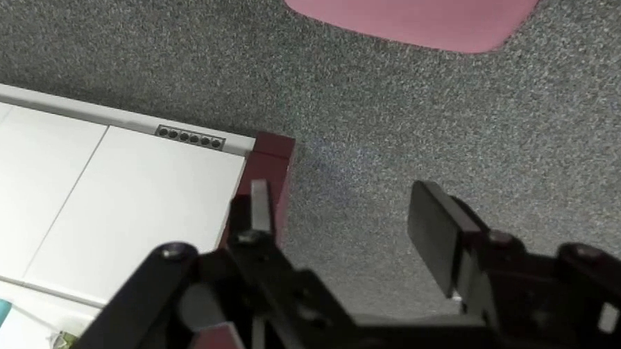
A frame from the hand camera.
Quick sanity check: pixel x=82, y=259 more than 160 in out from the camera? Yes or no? no
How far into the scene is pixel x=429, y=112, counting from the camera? about 1.769 m
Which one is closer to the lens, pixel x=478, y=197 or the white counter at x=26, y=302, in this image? the white counter at x=26, y=302
